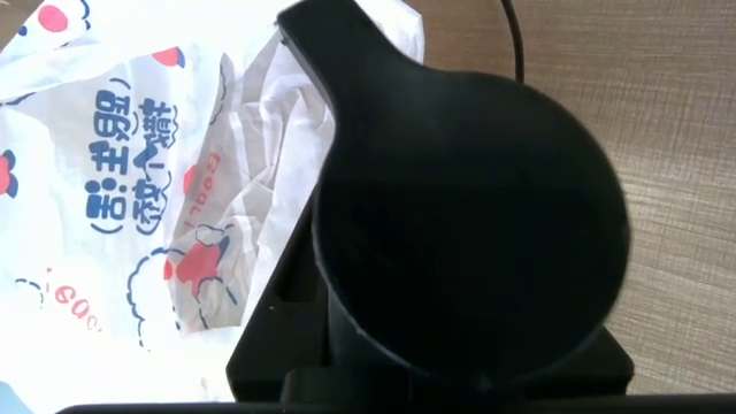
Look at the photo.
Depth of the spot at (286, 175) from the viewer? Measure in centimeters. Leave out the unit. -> 27.4
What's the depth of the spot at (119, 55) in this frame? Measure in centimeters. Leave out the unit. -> 23.7
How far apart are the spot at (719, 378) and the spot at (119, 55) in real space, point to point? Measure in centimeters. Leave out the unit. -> 37.5
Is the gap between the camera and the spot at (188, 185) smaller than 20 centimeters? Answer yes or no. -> No.
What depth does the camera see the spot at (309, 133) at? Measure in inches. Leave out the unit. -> 10.7
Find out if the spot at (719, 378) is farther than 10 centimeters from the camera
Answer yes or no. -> Yes.
